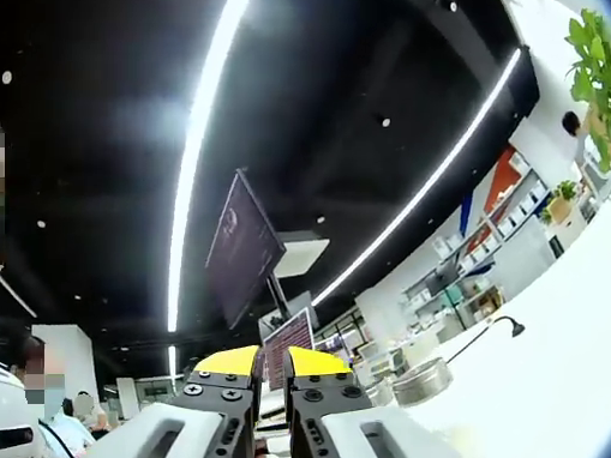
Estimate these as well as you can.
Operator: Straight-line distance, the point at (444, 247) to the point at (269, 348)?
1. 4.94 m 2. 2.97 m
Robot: 1.
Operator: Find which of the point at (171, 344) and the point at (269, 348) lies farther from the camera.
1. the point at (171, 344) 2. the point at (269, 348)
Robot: 1.
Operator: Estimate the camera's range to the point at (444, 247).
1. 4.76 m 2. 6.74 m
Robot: 1.
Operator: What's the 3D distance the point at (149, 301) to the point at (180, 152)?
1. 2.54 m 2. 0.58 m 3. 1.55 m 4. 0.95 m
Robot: 1.
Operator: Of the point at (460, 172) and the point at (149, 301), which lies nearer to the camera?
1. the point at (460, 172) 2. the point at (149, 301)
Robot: 2.
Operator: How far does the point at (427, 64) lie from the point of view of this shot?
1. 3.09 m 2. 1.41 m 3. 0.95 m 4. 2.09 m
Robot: 4.
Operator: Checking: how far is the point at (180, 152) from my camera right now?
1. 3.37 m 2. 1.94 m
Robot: 2.
